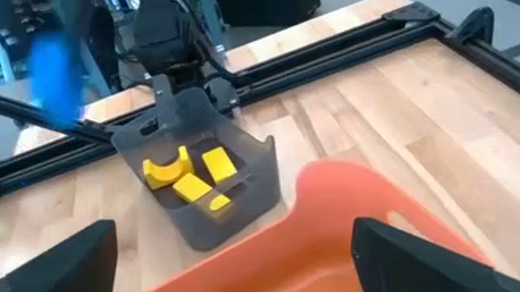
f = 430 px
Q1. Suppose a half-photo thumbnail must exclude the yellow arched block seen at [162, 175]. Which half, right or left, should it show?
A1. right

Q2. If the yellow arched block seen at [162, 175] were dragged vertically to the bottom of the photo, would the bottom-right quarter contain it?
A2. no

